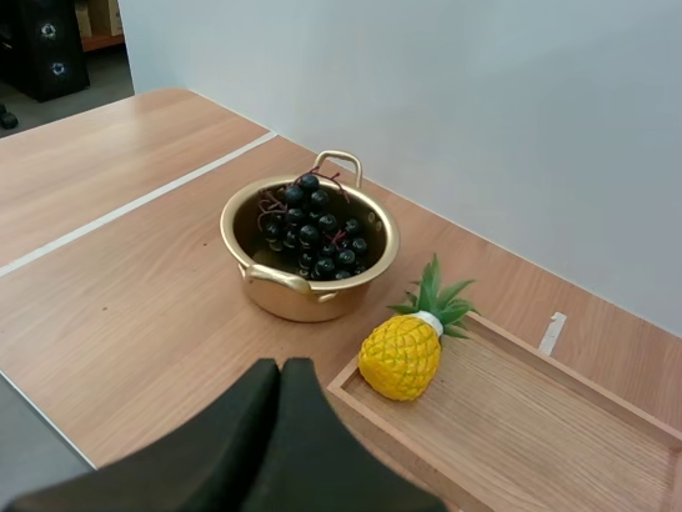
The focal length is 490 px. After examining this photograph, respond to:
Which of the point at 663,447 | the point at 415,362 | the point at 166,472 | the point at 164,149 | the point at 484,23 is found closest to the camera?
the point at 166,472

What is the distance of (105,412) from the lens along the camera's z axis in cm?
36.3

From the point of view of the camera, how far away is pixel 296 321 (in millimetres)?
454

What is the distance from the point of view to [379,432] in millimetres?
365

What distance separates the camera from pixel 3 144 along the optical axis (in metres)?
0.594

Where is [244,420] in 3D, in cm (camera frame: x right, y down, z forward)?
(-1.6, 2.8, 8.2)

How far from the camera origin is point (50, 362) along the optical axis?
38.6cm

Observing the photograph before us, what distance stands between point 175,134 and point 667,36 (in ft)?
1.865

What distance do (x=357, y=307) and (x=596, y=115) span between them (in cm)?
28.9

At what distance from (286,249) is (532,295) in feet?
0.890

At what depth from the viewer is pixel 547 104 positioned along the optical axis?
0.470m

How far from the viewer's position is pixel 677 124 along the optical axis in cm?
41.7

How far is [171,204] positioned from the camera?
1.824ft

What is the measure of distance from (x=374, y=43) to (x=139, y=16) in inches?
17.20

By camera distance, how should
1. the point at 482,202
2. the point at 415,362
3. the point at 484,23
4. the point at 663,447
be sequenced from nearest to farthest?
1. the point at 415,362
2. the point at 663,447
3. the point at 484,23
4. the point at 482,202

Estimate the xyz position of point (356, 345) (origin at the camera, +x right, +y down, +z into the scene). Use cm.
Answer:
(1.4, 8.2, 44.5)

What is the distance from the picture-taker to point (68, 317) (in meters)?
0.420

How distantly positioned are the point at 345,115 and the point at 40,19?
6.080 feet

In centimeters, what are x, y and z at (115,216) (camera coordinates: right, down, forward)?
(-24.7, -4.3, 52.6)

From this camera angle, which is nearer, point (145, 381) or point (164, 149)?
point (145, 381)

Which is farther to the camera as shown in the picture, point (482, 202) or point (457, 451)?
point (482, 202)

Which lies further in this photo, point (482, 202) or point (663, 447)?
point (482, 202)

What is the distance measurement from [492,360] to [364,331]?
12.0 centimetres
